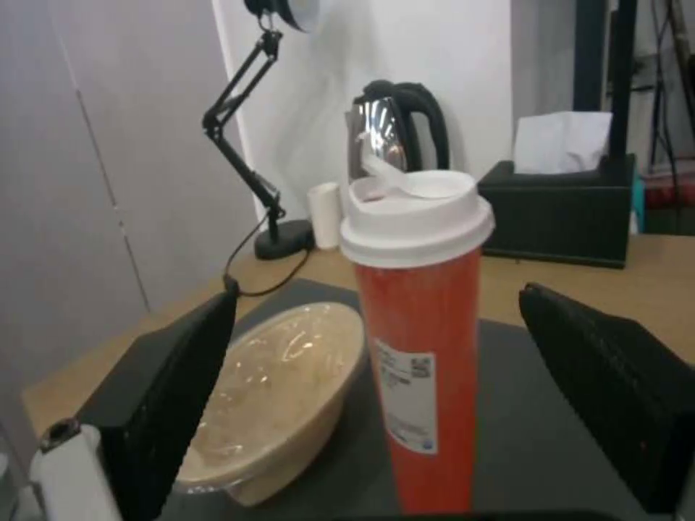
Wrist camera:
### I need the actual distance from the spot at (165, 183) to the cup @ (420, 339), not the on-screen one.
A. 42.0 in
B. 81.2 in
A.

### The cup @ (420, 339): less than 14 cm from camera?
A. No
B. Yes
A.

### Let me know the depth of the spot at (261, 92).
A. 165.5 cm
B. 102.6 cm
B.

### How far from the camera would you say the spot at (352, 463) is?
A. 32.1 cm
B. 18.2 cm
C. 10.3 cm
A.

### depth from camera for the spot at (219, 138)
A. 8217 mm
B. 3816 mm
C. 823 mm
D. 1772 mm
C.

